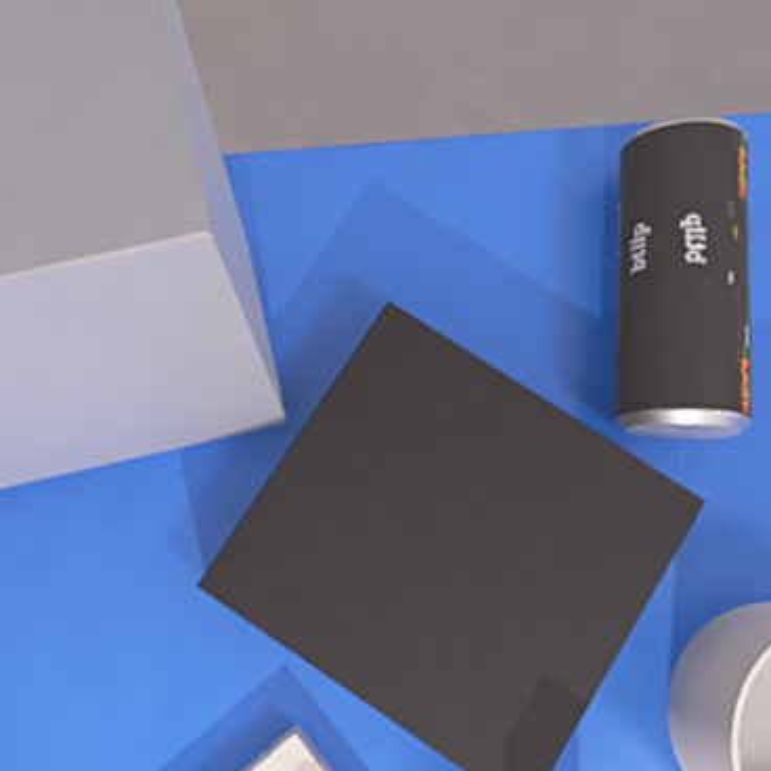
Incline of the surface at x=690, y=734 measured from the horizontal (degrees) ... 88 deg
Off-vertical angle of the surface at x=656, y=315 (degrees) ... 45 deg
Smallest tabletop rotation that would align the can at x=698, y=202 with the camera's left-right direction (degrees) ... 86 deg
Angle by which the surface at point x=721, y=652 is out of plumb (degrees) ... 1 deg
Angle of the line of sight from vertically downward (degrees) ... 12 deg
